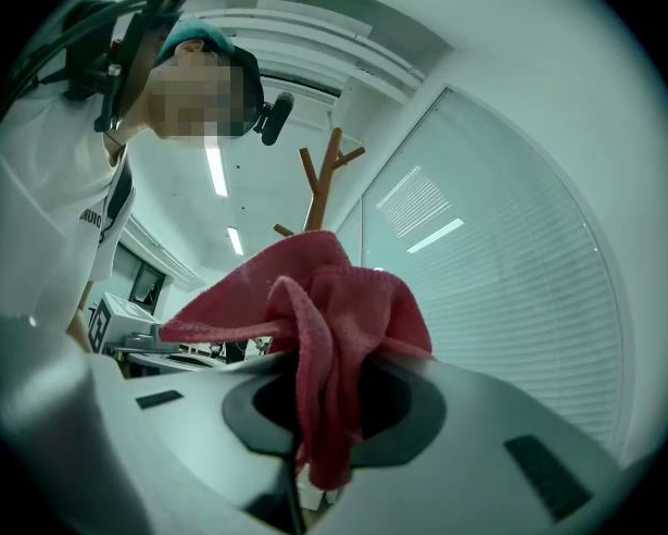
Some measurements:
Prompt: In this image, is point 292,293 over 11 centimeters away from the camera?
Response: No

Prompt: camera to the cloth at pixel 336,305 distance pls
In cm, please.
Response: About 8.9 centimeters

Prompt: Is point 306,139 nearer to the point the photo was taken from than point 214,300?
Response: No

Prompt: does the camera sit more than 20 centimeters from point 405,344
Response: No

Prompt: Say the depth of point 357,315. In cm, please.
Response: About 8.6 centimeters

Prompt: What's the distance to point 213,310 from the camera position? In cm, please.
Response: About 7.8 centimeters

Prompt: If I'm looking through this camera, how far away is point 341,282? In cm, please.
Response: About 9.2 centimeters

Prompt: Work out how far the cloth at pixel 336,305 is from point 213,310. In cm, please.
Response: About 6.9 centimeters

